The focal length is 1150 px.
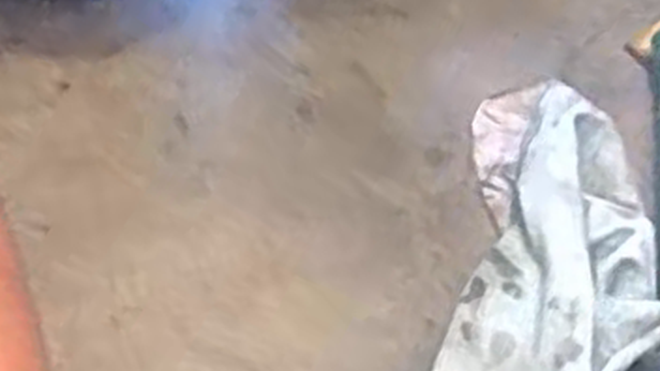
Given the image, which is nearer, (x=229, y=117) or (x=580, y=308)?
(x=580, y=308)

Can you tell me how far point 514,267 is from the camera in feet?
1.568

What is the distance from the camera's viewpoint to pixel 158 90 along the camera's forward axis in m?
0.603

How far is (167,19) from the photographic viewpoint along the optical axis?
63.8cm

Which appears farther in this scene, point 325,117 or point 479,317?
point 325,117

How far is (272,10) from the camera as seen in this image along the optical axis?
635mm

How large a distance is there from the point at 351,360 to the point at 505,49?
0.197m

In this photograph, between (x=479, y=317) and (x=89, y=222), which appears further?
(x=89, y=222)

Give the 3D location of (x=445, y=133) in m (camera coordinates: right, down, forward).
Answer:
(0.056, -0.025, 0.563)

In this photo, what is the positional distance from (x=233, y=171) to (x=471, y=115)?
121mm

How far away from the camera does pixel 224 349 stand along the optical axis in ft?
1.665

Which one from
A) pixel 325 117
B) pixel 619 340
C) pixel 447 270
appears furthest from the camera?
pixel 325 117

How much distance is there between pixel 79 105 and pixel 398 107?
160 mm

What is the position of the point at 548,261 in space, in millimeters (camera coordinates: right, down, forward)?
(89, 31, 468)

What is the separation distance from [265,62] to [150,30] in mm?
68

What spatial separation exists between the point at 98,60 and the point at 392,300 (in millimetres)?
215

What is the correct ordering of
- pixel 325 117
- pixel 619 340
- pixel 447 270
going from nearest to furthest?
pixel 619 340, pixel 447 270, pixel 325 117

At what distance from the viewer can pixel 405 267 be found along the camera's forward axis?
0.526 m

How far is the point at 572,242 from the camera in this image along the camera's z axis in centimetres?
46.3

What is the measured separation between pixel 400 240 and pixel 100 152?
0.517 ft

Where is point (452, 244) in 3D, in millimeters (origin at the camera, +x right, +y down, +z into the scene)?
(56, 27, 526)

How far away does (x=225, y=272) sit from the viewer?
53.7 centimetres

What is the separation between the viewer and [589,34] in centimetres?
59.4
